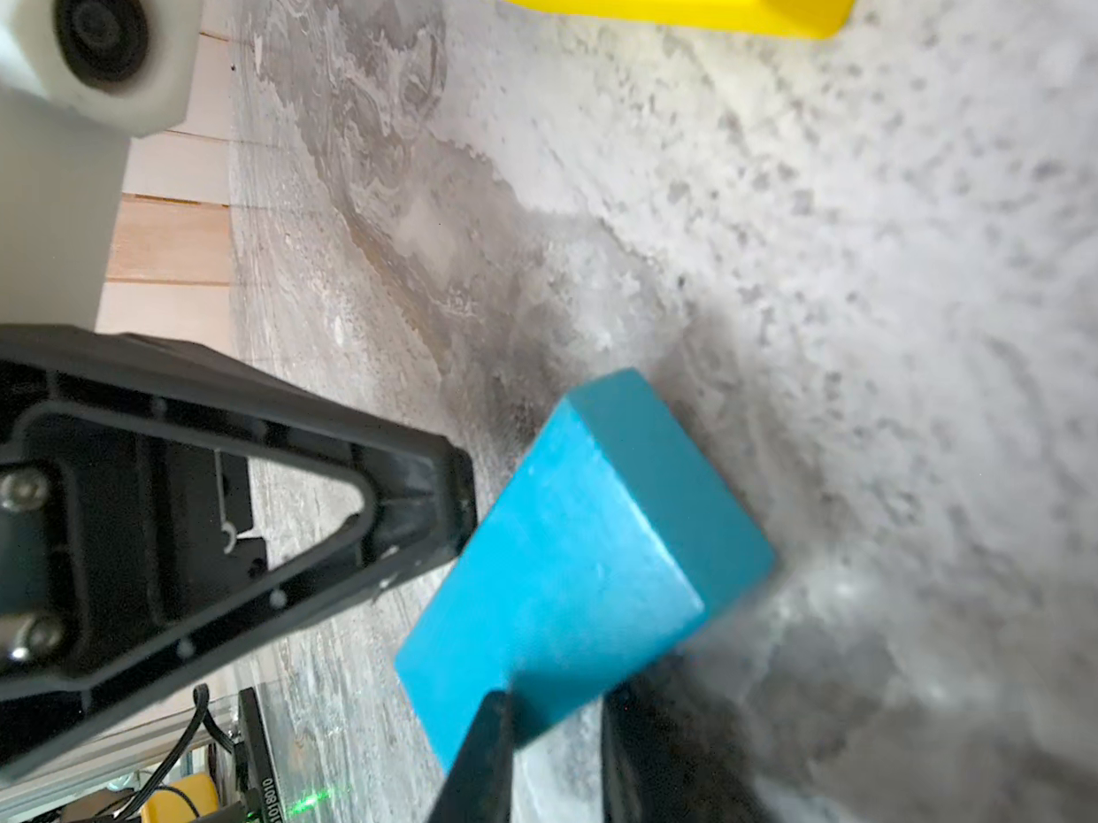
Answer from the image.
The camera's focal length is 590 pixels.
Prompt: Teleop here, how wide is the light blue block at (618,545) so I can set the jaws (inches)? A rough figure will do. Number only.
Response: 1

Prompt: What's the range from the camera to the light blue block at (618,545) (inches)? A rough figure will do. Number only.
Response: 3

